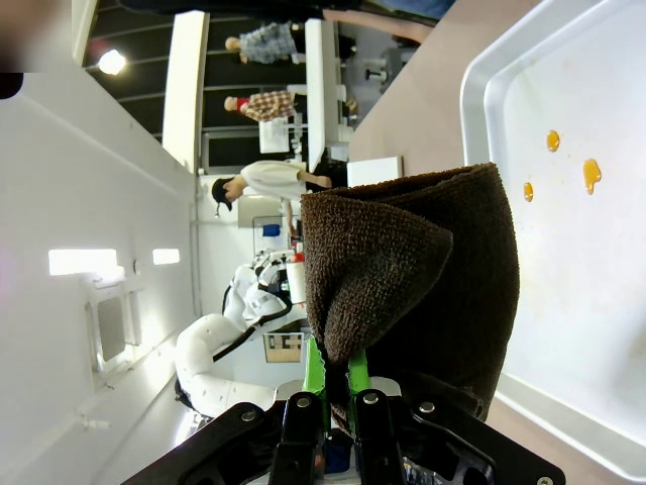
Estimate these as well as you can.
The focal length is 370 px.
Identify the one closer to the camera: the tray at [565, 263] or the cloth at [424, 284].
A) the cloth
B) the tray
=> A)
